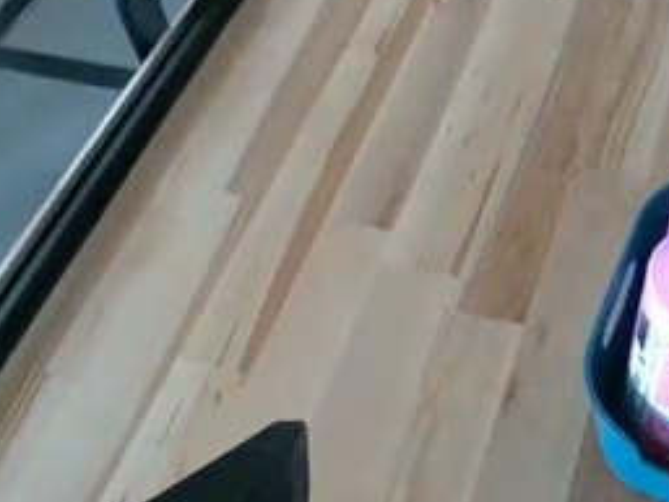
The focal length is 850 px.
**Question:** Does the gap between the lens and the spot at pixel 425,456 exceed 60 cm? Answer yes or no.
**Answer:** no

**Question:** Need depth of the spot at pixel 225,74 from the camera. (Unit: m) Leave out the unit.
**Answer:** 0.611

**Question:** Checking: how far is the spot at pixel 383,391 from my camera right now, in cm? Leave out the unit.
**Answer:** 43.3

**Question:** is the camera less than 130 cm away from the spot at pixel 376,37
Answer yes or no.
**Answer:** yes

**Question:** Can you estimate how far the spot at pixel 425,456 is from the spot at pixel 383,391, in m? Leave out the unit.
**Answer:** 0.043

